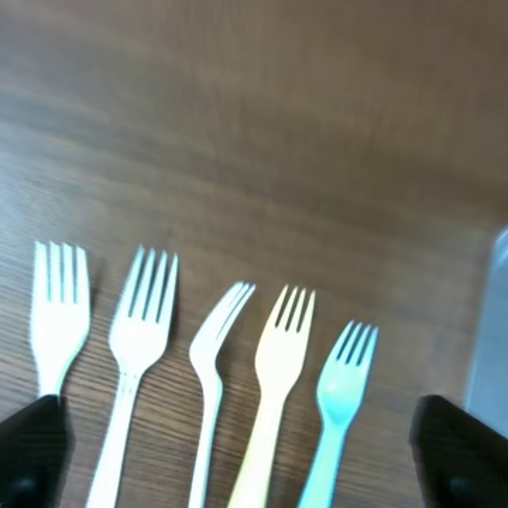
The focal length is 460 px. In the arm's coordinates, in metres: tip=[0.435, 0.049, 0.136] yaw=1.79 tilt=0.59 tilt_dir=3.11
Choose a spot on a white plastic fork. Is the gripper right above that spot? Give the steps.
White plastic fork: pixel (215, 326)
Going straight down, the gripper lands at: (197, 351)
Error right in the image: about 0.009 m
Error up in the image: about 0.012 m
Image right, in the arm's axes = (cos(yaw), sin(yaw)) = (cos(1.79), sin(1.79)) = (-0.217, 0.976)
Image up, in the arm's axes = (-sin(yaw), cos(yaw)) = (-0.976, -0.217)
Move = error right * image right + error up * image up = 0.009 * (-0.217, 0.976) + 0.012 * (-0.976, -0.217) = (-0.014, 0.006) m
New position = tip + move = (0.435, 0.049) + (-0.014, 0.006) = (0.421, 0.055) m
Distance to move = sqrt((-0.014)^2 + 0.006^2) = 0.015 m
Lined up (within 0.02 m)? 0.015 < 0.02, so yes
